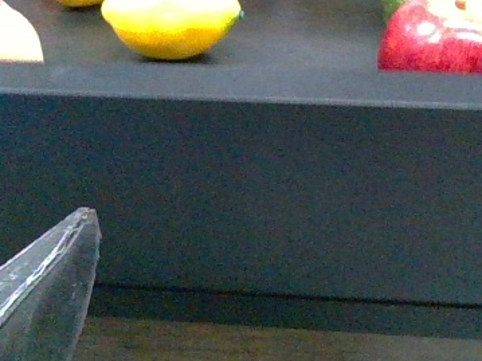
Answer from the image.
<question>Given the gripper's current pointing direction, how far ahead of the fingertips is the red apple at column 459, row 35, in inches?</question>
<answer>Approximately 6.5in.</answer>
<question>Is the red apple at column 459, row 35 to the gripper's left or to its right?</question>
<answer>I'd say right.</answer>
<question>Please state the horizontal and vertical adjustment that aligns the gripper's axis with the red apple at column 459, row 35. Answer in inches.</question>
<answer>Move the gripper 3.1in to the right and 1.1in down.</answer>
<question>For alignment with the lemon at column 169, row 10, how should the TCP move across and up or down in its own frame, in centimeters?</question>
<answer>The alignment correction needed for the lemon at column 169, row 10 in the gripper's own frame is 7.9cm to the left and 4.6cm down.</answer>
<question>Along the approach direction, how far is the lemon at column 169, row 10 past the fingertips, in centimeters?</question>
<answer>Looks like 25.2cm.</answer>
